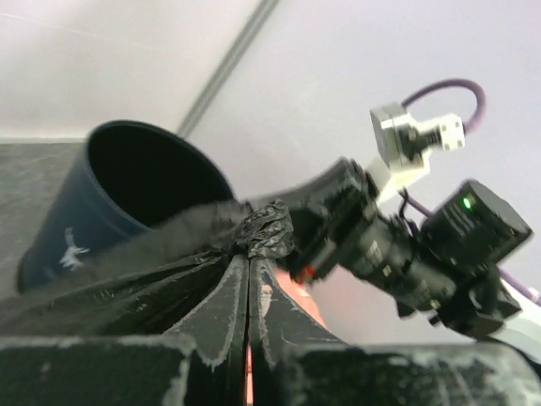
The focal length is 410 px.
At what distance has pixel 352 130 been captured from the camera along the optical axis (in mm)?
892

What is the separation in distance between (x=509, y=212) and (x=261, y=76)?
76.8cm

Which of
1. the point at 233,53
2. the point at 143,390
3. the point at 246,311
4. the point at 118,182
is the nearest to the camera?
the point at 143,390

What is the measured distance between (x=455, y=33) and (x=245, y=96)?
48.3cm

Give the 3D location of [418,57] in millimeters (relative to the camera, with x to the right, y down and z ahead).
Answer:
(287, -283, 805)

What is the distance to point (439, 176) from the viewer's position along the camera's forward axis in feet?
2.655

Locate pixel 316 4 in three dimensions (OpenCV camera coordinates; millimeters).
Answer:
(101, -435, 897)

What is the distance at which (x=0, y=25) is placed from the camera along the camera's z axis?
0.604 meters

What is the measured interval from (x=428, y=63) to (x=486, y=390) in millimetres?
866

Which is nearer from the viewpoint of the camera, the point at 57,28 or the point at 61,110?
the point at 57,28

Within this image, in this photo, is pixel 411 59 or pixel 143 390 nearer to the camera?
pixel 143 390

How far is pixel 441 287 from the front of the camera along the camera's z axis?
1.129 ft

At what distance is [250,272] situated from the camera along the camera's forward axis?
0.405 feet

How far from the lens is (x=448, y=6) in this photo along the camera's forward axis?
768mm

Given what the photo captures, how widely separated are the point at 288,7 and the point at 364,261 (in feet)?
2.563

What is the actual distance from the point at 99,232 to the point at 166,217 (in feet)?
0.771

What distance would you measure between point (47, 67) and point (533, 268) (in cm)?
95.1

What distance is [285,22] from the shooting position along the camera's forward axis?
94.2cm

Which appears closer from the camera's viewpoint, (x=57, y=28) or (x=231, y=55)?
(x=57, y=28)

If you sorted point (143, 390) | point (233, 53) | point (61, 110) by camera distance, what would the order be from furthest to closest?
point (233, 53), point (61, 110), point (143, 390)

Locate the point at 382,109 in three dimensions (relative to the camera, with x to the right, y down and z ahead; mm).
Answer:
(88, -74, 324)

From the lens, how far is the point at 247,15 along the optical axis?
0.961m

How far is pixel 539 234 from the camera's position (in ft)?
2.421
